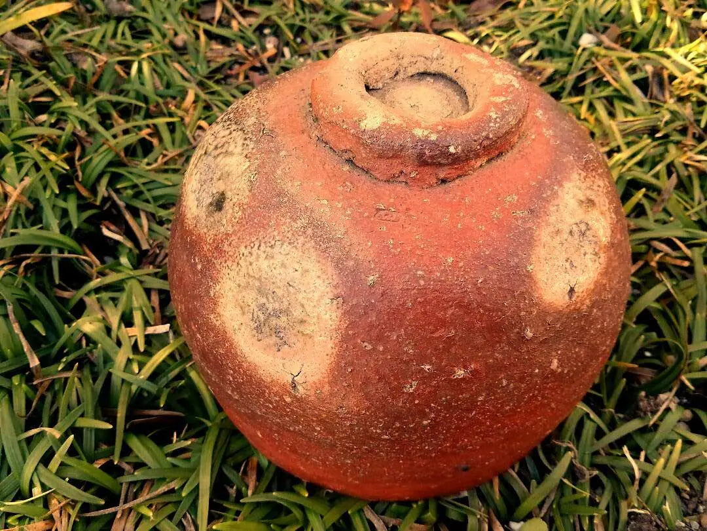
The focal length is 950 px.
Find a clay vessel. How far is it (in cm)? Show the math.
Location: (398, 267)
Opposite edges: (335, 486), (462, 47)
Span in the image = sqrt((462 - 335)**2 + (486 - 47)**2) = 457 px
Physical span ~ 14.5 cm
Distance = focal length * physical span / span in the image = 950 * 14.5 / 457 = 30.1 cm
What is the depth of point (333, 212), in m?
0.294
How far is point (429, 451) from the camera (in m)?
0.310
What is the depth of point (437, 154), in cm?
29.0
